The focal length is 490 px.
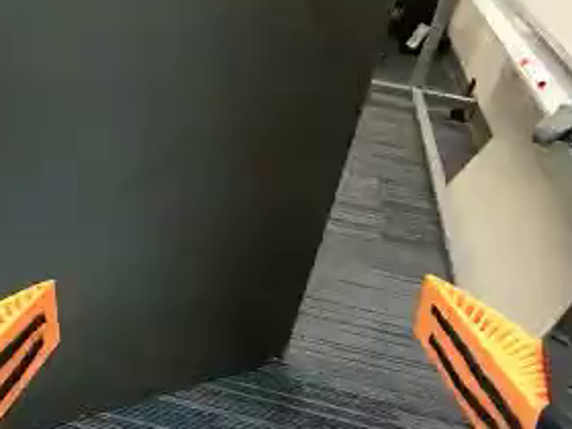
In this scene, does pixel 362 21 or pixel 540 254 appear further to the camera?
pixel 540 254

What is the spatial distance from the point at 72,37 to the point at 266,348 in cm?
84.2

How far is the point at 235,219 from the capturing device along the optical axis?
83.5cm

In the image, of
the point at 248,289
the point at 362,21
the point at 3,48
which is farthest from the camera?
the point at 248,289

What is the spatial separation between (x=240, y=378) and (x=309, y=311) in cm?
27.9

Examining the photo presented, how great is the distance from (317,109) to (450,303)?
0.609m

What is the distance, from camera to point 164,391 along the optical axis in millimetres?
1092

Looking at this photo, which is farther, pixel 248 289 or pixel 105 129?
pixel 248 289

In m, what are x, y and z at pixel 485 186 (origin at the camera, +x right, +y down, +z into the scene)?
(0.615, -0.091, 1.612)

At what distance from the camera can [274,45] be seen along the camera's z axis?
0.641 m

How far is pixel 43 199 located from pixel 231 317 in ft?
1.629

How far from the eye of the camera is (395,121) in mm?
2230

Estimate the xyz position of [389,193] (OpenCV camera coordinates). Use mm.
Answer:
(362, -81, 1809)

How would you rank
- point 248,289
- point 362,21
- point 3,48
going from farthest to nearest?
point 248,289
point 362,21
point 3,48

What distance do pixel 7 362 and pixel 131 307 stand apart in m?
0.752

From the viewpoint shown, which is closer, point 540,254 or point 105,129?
point 105,129

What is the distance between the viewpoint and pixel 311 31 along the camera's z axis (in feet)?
2.137

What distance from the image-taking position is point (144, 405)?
1.074 metres

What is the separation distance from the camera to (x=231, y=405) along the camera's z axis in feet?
3.653

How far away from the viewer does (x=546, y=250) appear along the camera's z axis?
1214mm

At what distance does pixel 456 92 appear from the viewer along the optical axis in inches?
100.39

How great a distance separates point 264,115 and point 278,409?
720 mm

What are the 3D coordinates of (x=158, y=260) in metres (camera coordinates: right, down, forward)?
(-0.219, 0.078, 0.816)
